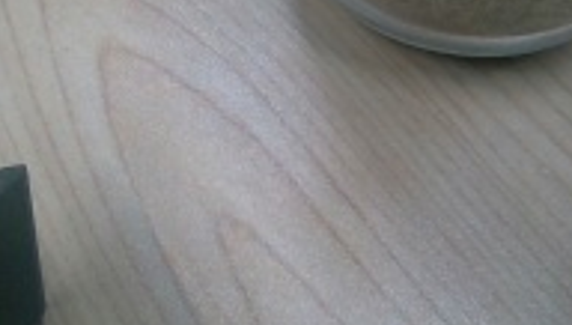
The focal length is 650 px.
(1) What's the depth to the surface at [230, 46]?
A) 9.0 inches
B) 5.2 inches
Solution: B
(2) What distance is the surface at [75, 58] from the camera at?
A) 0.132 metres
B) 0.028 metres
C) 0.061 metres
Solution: A
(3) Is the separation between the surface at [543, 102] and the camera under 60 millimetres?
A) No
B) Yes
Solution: A
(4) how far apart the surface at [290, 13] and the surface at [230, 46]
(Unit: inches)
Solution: 0.6 inches
